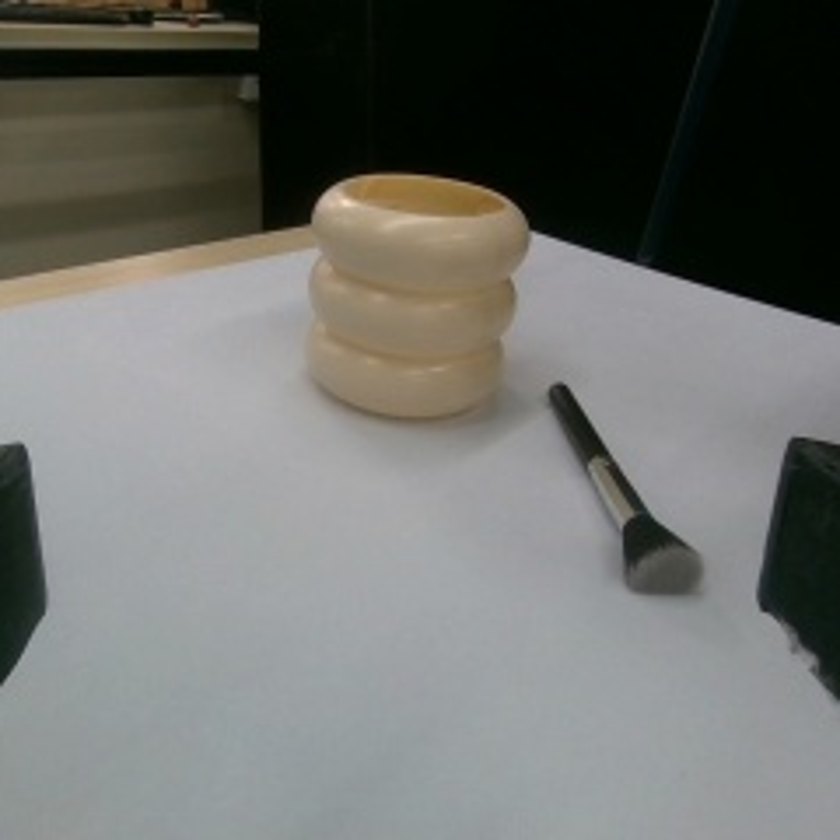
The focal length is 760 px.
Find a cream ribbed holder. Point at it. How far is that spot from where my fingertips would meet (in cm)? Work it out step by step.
Where the fingertips would meet: pixel (394, 464), depth: about 11.2 cm
Cream ribbed holder: pixel (421, 236), depth: about 31.8 cm
Ahead = object depth - fingertip depth = 31.8 - 11.2 = 20.6 cm
Right of the fingertips: about 3.1 cm
Down from the fingertips: about -8.3 cm
Total distance = sqrt(ahead^2 + right^2 + down^2) = sqrt(20.6^2 + 3.1^2 + (-8.3)^2) = 22.4 cm
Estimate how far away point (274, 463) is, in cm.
32.5
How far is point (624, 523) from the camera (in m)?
0.290
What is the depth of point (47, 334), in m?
0.420
